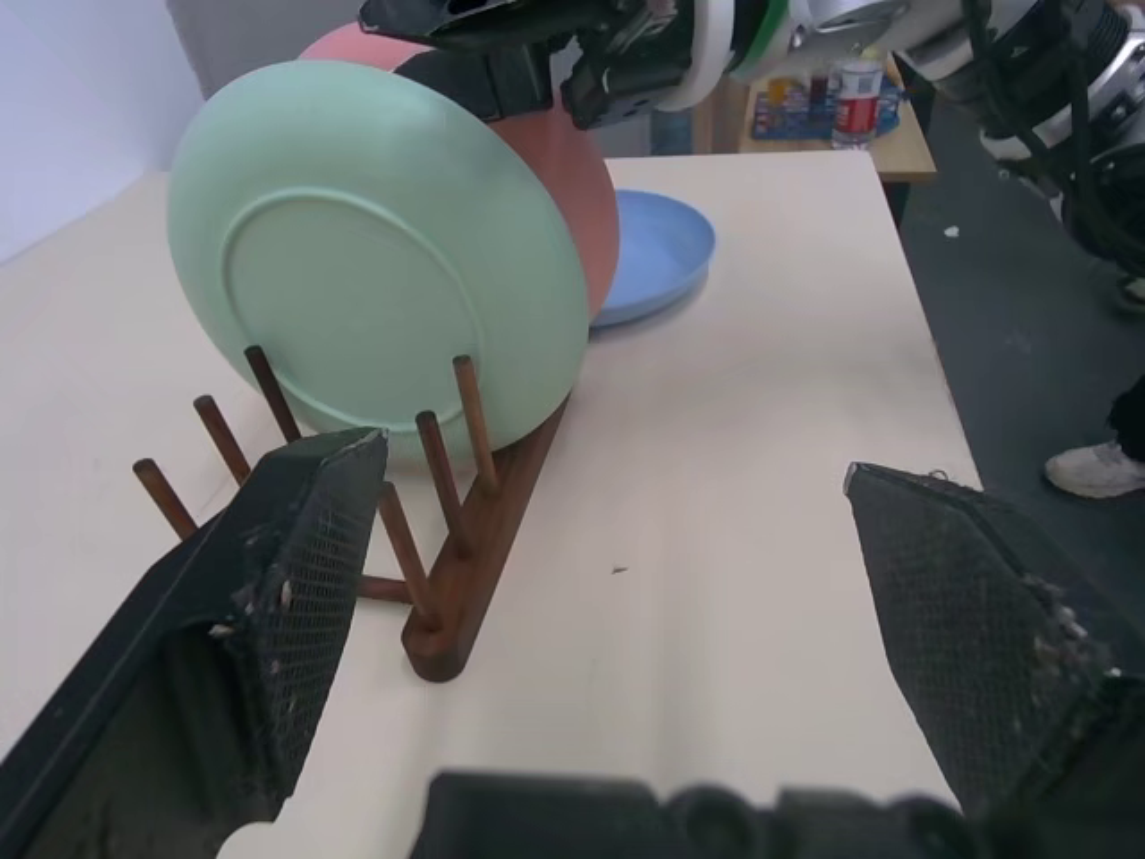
Question: Would a 7.7cm slot accommodate the green plate at (360, 231) widthwise?
Answer: Nope.

Question: What's the 3D distance the blue plate at (666, 237) to the green plate at (360, 231)?
Answer: 31.1cm.

Question: What is the distance between the camera and the green plate at (360, 231)?
Answer: 24.0cm.

